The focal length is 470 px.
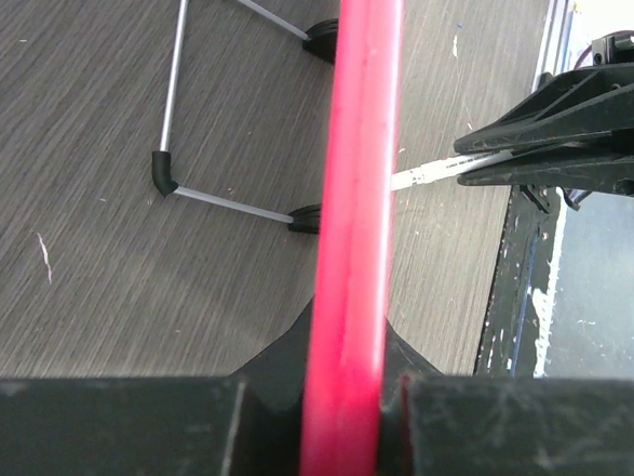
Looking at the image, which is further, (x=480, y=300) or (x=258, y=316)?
(x=480, y=300)

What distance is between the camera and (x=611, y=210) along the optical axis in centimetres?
74.2

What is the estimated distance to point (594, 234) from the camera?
68.4cm

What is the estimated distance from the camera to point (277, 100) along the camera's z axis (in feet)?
1.144

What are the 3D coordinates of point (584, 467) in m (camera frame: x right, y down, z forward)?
(0.018, 0.015, 0.029)

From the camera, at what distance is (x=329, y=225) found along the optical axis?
67mm

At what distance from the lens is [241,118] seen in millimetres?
328

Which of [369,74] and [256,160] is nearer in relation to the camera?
[369,74]

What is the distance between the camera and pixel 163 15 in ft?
0.990

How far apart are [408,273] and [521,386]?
15.31 inches

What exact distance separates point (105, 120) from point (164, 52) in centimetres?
6.1

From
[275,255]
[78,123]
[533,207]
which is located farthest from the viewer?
[533,207]

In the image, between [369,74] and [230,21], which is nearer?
[369,74]

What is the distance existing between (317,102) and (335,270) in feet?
1.075

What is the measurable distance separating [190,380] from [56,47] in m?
0.286

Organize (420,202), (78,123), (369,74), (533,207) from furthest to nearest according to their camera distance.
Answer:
(533,207), (420,202), (78,123), (369,74)

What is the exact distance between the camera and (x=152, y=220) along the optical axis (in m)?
0.281

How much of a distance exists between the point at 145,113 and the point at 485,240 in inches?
14.35

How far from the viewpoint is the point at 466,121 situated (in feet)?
1.649

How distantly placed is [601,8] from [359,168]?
90.0 cm

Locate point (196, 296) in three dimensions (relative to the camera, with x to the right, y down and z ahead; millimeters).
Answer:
(-74, 36, 292)

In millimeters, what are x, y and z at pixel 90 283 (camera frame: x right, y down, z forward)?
(-121, 25, 257)

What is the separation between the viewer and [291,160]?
35.0 centimetres
